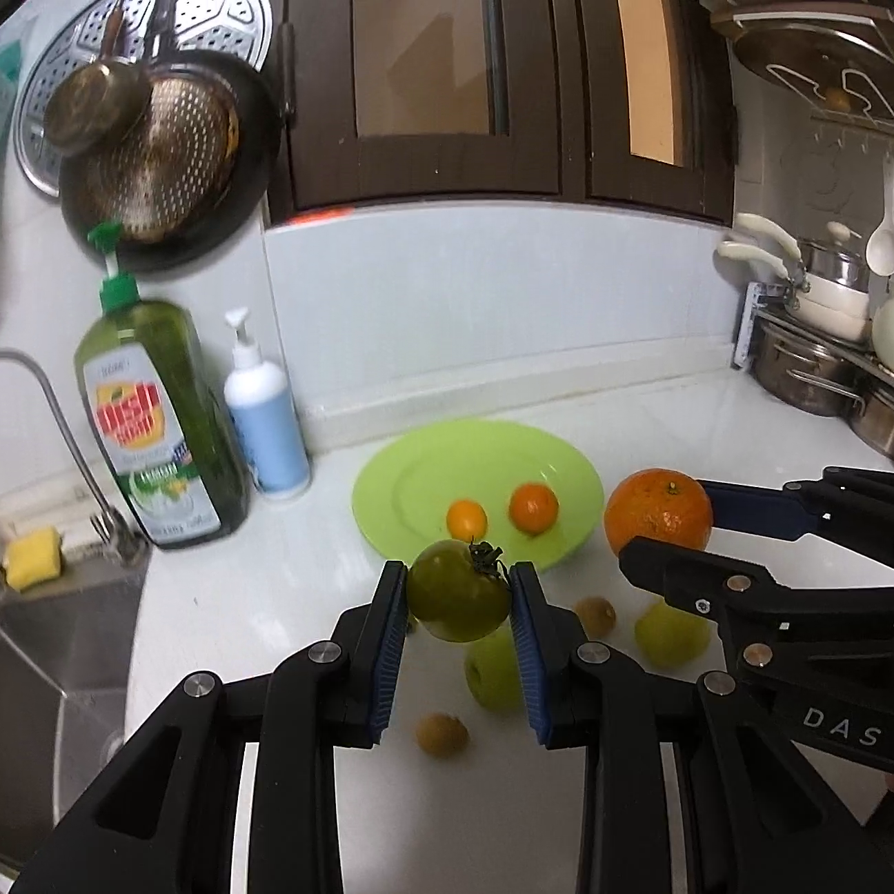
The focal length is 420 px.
Please estimate how far the dish soap bottle at pixel (257, 388) lies from the green tomato at pixel (457, 590). A rough figure will do. 0.30 meters
Would you say the green tomato at pixel (457, 590) is wider than 0.04 meters? No
Which has the lower depth value, the lime-green plate or the dish soap bottle at pixel (257, 388)? The dish soap bottle
Judging from the image, how far is the lime-green plate at pixel (403, 493) from the orange at pixel (656, 503)? A rough figure will do. 0.28 meters
